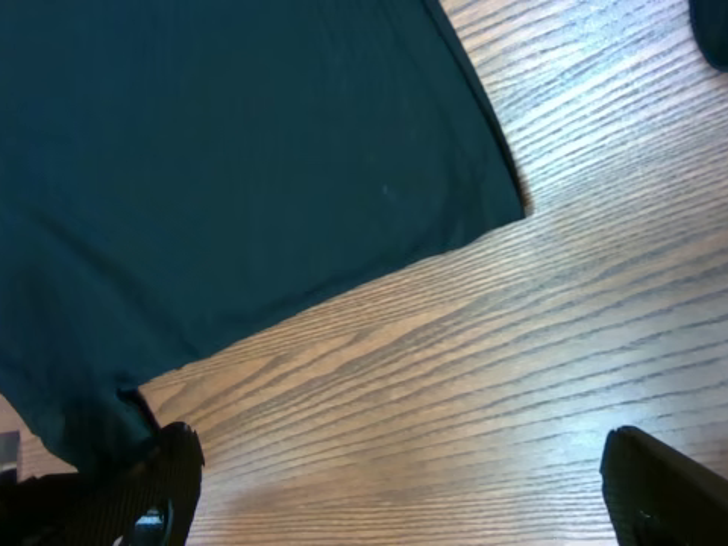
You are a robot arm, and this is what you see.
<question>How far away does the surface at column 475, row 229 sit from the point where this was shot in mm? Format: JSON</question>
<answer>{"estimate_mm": 255}</answer>
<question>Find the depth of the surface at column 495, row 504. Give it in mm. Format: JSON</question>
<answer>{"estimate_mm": 293}</answer>
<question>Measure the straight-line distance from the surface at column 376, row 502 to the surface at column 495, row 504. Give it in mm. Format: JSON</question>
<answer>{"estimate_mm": 86}</answer>
